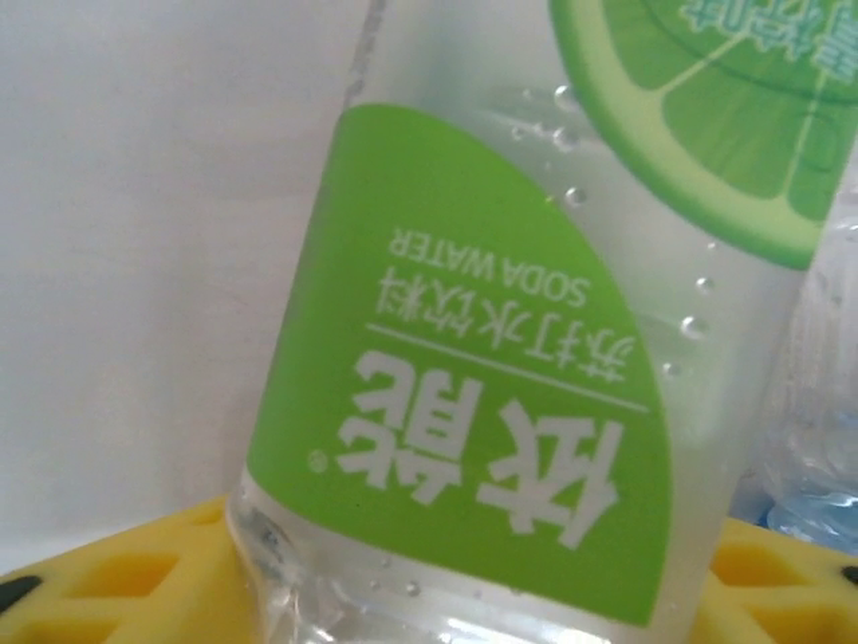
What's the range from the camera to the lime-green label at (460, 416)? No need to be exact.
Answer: 47 millimeters
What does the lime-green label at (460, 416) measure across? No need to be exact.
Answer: 37 millimeters
